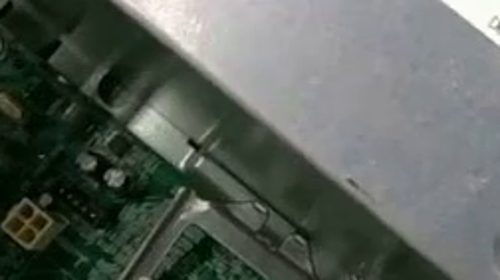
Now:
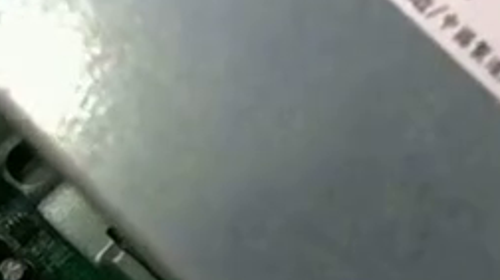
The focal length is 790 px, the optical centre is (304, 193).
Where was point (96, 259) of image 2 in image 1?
[180, 165]
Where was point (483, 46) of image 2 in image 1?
out of view
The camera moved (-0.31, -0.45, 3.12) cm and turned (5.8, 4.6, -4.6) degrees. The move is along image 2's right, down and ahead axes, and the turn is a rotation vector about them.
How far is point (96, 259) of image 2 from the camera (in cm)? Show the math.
Match in image 1: (180, 165)
Lens distortion: small
With the camera's turn undone = (180, 165) rotated by (-5.8, -4.6, 4.6) degrees = (113, 233)
Shift in y = 233 - 259 = -26 px
Pixels from centre = 233 - 193 = 40 px
Depth = (focal length * move down - pixels from centre * move ahead) / shift = (790 * (-0.45) - 40 * 3.12) / (-26) = (-355.5 - 124.8) / (-26) = -480.3 / (-26) = 18.5 cm
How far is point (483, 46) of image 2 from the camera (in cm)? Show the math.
Match in image 1: out of view, so can't triangulate
Depth by eye ≈ 4.4 cm
